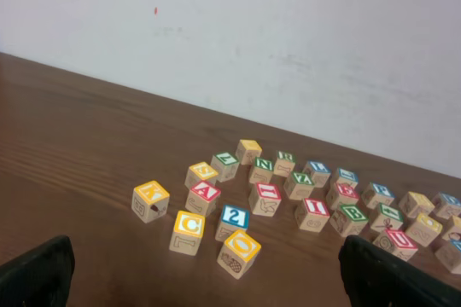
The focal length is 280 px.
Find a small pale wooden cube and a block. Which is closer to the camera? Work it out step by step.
Small pale wooden cube: pixel (311, 213), depth ≈ 34.4 cm
Block: pixel (241, 247), depth ≈ 27.3 cm
Compare the depths: 27.3 < 34.4
Closer to the camera: block
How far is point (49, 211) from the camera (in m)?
0.29
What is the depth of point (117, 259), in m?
0.26
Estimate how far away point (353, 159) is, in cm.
57.3
